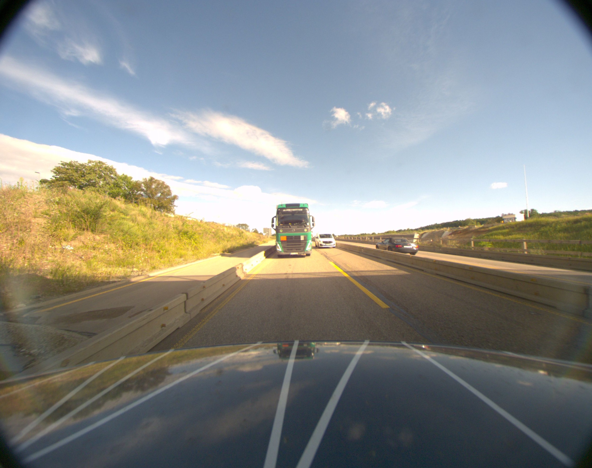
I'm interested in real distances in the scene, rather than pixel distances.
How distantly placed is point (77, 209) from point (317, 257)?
14.6 m

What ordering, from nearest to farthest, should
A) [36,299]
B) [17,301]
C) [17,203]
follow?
[17,301]
[36,299]
[17,203]

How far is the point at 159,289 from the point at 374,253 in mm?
11302

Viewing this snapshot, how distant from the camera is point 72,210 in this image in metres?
12.0

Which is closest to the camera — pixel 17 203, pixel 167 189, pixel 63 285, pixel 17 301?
pixel 17 301

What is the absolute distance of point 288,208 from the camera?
1390 centimetres

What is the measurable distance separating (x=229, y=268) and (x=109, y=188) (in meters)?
64.0

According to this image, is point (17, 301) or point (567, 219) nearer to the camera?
point (17, 301)

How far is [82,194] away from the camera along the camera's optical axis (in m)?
14.3

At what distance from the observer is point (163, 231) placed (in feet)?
58.7

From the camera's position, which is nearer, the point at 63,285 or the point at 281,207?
the point at 63,285

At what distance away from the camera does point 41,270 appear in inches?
275

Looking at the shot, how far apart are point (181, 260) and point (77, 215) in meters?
6.22

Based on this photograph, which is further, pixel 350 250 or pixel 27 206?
pixel 350 250

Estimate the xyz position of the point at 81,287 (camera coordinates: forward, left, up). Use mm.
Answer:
(6225, 6460, -1538)

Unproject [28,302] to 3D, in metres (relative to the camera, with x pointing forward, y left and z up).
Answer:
(5.11, 6.60, -1.62)

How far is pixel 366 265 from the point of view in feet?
33.7

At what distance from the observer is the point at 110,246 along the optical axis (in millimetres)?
12306

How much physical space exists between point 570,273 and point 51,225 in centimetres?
2425

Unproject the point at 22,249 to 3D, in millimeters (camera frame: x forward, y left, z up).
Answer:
(9213, 12165, -587)

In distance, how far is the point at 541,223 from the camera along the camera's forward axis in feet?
142

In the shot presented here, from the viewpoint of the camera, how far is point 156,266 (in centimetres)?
1128

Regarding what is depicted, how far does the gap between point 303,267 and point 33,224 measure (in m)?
13.2
